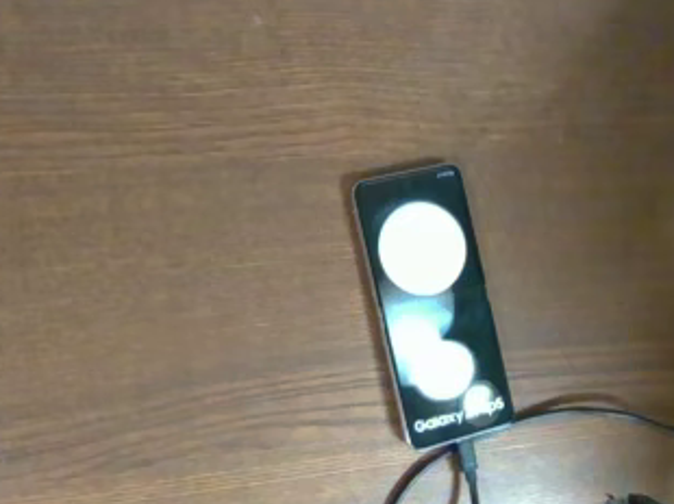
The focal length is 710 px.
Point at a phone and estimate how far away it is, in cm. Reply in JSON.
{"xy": [407, 203], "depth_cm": 42.8}
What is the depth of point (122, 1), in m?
0.41
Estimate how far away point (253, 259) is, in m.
0.42
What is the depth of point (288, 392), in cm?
41.7
